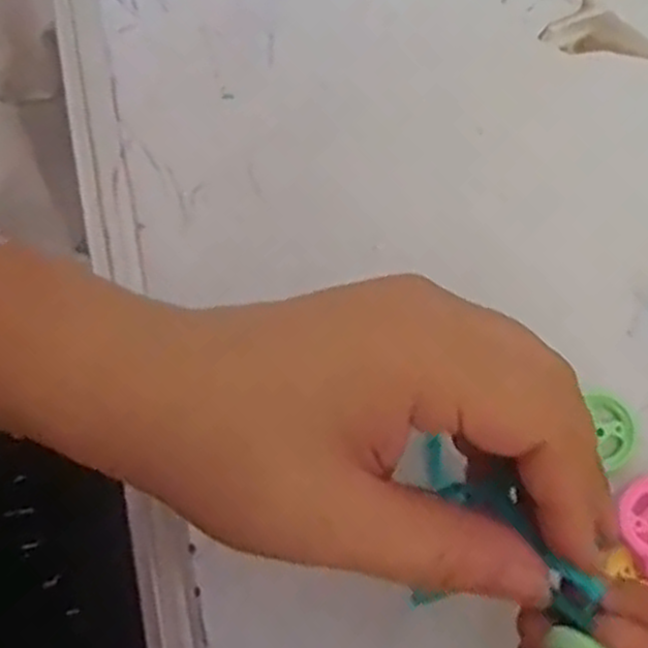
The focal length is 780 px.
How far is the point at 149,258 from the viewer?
1.060 ft

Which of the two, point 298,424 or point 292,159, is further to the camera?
point 292,159

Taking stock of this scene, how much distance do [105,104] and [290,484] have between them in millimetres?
190

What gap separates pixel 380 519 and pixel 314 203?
0.16 meters

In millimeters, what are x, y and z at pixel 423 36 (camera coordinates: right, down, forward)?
(42, -124, 322)

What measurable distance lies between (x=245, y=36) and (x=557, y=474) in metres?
0.22

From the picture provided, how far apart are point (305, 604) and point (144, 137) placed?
18.11 inches

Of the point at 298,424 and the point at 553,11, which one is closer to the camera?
the point at 298,424

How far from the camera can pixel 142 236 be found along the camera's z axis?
32.3cm

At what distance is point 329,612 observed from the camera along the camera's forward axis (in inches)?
26.54

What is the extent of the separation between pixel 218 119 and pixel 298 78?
1.46 inches

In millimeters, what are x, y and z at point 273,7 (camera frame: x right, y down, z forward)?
(-23, -136, 328)

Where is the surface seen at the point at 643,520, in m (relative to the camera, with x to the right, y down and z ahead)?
(0.114, 0.069, 0.283)

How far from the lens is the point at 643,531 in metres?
0.28

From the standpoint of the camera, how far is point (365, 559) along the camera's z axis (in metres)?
0.21

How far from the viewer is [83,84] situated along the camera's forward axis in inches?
12.99

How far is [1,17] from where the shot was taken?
576mm

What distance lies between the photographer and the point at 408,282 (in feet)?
0.75

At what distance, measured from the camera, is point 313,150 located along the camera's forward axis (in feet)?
1.08

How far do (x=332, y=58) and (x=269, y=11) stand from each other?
34mm
